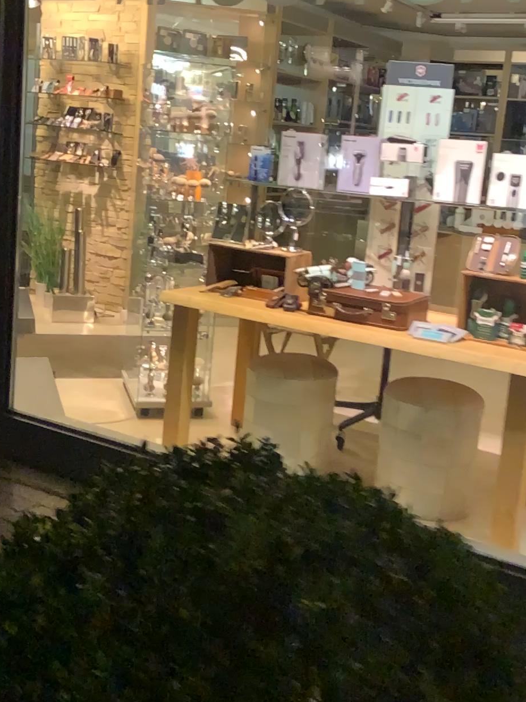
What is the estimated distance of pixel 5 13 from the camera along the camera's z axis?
355 cm

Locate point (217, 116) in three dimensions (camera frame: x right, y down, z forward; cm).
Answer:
(-22, -115, 437)

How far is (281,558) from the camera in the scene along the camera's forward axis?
109 centimetres

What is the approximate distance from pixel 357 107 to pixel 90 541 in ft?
11.2

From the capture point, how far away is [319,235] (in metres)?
4.34

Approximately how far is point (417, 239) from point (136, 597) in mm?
3010

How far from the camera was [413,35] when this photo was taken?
2.87 meters

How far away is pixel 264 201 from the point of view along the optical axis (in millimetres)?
4056

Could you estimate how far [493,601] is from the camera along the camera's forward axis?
119cm

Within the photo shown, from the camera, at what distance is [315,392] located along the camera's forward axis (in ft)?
13.1

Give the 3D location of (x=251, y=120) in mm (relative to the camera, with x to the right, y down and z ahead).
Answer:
(-54, -1117, 4331)

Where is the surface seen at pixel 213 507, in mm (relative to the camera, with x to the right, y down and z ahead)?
(-63, 197, 1170)

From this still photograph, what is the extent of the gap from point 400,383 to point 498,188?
2.91ft

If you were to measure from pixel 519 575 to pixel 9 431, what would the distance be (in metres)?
2.19

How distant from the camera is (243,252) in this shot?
4.07 m

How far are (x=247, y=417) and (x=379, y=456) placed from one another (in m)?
0.59

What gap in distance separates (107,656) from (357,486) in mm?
555

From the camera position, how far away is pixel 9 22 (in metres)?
3.55
